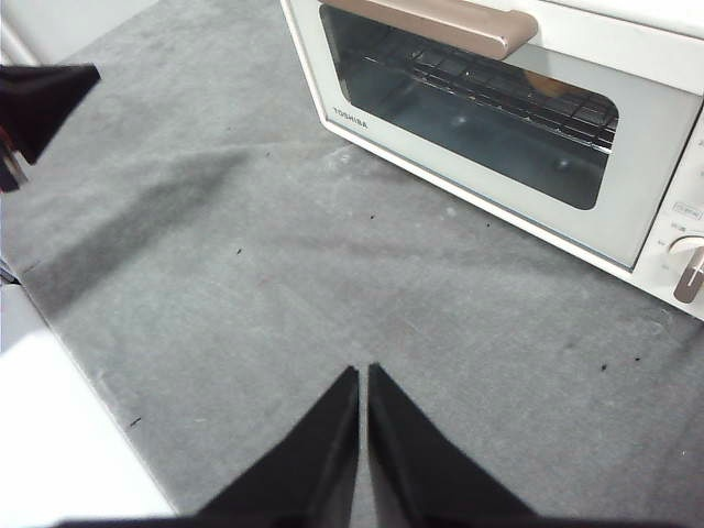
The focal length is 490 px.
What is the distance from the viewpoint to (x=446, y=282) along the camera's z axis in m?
0.385

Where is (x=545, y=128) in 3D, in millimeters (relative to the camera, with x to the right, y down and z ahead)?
(154, -113, 417)

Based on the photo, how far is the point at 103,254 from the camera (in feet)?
1.549

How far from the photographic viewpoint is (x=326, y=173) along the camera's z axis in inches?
18.75

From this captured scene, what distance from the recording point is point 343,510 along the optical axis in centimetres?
9.6

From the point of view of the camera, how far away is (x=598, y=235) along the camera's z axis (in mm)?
321

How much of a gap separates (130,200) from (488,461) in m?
0.416

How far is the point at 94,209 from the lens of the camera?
20.13 inches

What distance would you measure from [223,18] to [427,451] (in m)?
0.732

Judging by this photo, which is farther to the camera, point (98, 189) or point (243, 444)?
point (98, 189)

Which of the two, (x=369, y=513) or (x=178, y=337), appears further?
(x=178, y=337)

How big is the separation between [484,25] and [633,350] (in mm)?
229

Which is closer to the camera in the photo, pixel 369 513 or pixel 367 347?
pixel 369 513

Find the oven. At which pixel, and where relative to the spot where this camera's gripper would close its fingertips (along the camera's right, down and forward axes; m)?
[495,122], offset (0.118, -0.154, 0.317)

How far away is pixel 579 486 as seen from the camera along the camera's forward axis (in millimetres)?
290

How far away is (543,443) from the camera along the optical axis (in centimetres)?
30.7

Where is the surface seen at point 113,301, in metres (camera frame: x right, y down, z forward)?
(-0.216, 0.035, 0.437)

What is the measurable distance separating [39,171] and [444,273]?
482mm
